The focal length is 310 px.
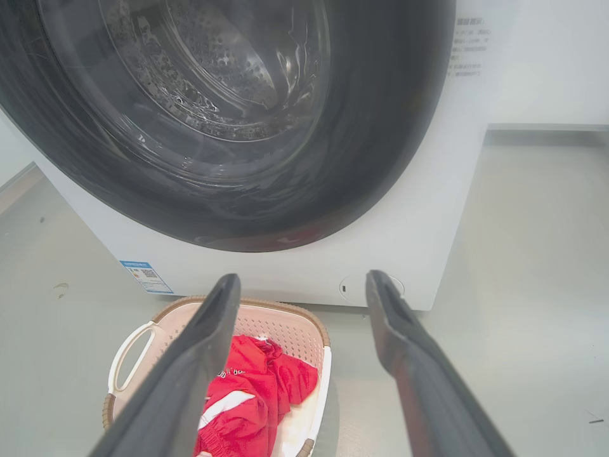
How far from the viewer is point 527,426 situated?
39.7cm

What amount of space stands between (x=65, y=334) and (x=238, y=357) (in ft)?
1.28

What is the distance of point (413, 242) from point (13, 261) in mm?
925

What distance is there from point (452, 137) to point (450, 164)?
1.16 inches

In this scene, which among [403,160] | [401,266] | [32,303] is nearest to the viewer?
[403,160]

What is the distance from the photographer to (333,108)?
0.999 feet

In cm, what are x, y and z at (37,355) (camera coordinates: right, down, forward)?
(-50.3, 23.8, 55.1)

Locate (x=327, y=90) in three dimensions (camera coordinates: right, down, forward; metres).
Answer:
(0.020, -0.126, 0.298)

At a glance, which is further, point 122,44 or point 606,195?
point 606,195

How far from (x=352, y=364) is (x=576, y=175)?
0.70 meters

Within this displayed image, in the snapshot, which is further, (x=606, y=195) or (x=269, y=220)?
(x=606, y=195)

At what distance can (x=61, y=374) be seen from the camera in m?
0.52

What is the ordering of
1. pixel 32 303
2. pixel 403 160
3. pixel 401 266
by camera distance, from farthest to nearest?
pixel 32 303
pixel 401 266
pixel 403 160

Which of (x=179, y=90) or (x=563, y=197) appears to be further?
(x=563, y=197)

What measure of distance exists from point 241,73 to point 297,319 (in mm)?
320

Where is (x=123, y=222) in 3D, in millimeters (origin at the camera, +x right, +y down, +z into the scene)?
(-259, -9, 444)

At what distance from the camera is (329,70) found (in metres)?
0.28

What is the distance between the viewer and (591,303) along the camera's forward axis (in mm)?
495

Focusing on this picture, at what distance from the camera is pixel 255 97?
1.304 feet

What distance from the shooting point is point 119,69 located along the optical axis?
1.190 feet

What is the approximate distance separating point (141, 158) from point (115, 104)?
0.07 meters

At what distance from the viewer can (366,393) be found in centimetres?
45.4

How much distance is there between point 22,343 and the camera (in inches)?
22.52
